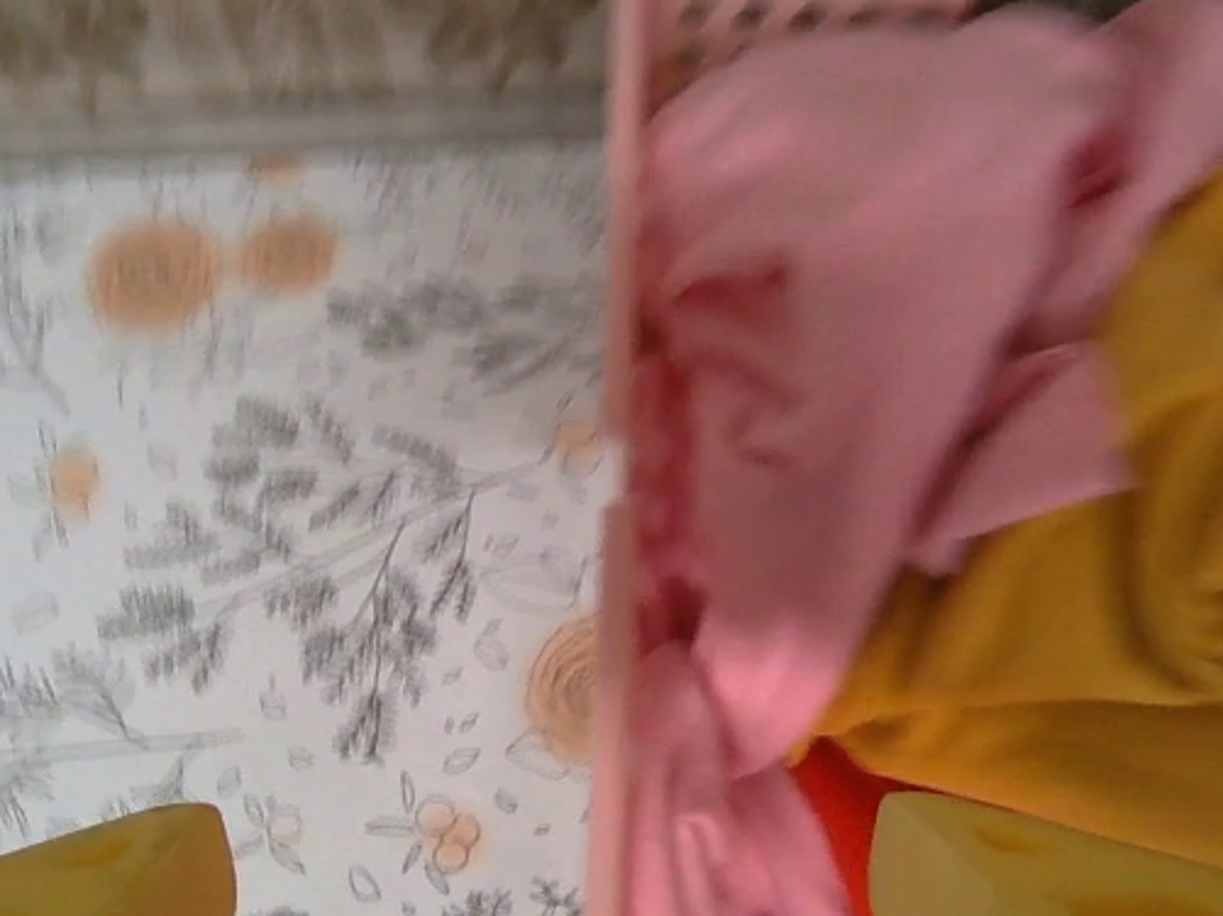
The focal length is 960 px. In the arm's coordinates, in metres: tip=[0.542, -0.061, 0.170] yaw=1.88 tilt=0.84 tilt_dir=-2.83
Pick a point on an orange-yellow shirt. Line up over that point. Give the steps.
Orange-yellow shirt: at (1194, 484)
Where the gripper would land: (548, 869)
Gap right in the picture ~ 0.097 m
Gap up in the picture ~ 0.050 m
Picture right, in the arm's axes = (cos(yaw), sin(yaw)) = (cos(1.88), sin(1.88)) = (-0.304, 0.953)
Picture up, in the arm's axes = (-sin(yaw), cos(yaw)) = (-0.953, -0.304)
Move = gap right * picture right + gap up * picture up = 0.097 * (-0.304, 0.953) + 0.050 * (-0.953, -0.304) = (-0.077, 0.077) m
Goal = tip + move = (0.542, -0.061) + (-0.077, 0.077) = (0.465, 0.016) m
Distance to move = sqrt((-0.077)**2 + 0.077**2) = 0.109 m
Lined up before moving (within 0.02 m)? 0.109 >= 0.02, so no
